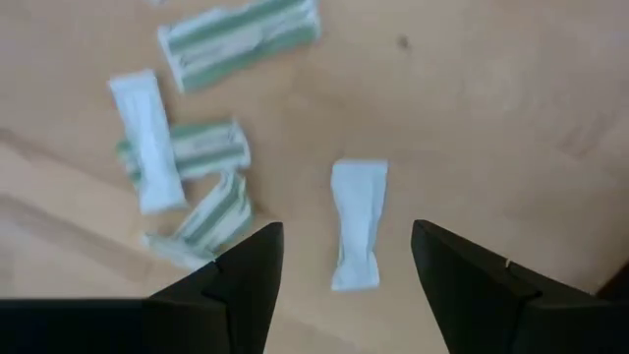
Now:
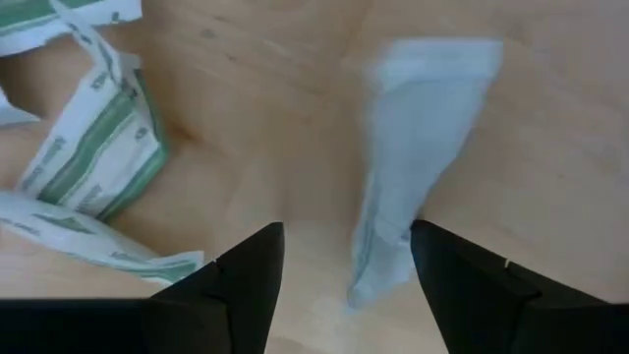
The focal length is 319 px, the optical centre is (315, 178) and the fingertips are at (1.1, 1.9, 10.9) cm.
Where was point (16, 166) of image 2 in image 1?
[174, 227]
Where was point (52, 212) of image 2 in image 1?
[190, 249]
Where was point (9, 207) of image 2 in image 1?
[168, 247]
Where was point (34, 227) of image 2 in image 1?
[181, 258]
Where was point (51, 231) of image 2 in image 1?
[188, 260]
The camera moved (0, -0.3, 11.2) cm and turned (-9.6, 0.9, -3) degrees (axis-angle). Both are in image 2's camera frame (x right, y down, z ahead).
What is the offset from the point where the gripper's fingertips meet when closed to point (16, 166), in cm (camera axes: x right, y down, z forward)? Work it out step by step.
In image 1: (174, 227)
Lens distortion: small
Corrected for the turn = (174, 227) rotated by (9.6, -0.9, 3) degrees = (168, 166)
Disparity in x = 168 - 16 = 152 px
Pixels from centre = 168 - 315 = -147 px
Depth = (focal length * move right - pixels from centre * move ahead) / disparity = (319 * 0 - (-147) * 11.2) / 152 = (0 - (-1646.4)) / 152 = 1646.4 / 152 = 10.8 cm
Right of the camera ~ -10.3 cm
Down from the camera ~ -0.4 cm
From the fingertips = (right, down, depth) - fingertips = (-10.3, -0.4, 10.8) - (1.1, 1.9, 10.9) = (-11.4, -2.3, -0.1) cm
If I closed now, would that point be between the fingertips? no
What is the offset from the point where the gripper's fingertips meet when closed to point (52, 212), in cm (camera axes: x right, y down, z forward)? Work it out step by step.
In image 1: (190, 249)
Lens distortion: small
Corrected for the turn = (190, 249) rotated by (9.6, -0.9, 3) degrees = (185, 188)
Disparity in x = 185 - 52 = 133 px
Pixels from centre = 185 - 315 = -130 px
Depth = (focal length * move right - pixels from centre * move ahead) / disparity = (319 * 0 - (-130) * 11.2) / 133 = (0 - (-1456)) / 133 = 1456 / 133 = 10.9 cm
Right of the camera = (x - centre x) * depth / focal length = (52 - 315) * 10.9 / 319 = -9.0 cm
Down from the camera = (y - centre y) * depth / focal length = (212 - 178) * 10.9 / 319 = 1.2 cm
From the fingertips = (right, down, depth) - fingertips = (-9.0, 1.2, 10.9) - (1.1, 1.9, 10.9) = (-10.1, -0.7, 0.0) cm
If I closed now, would that point be between the fingertips? no
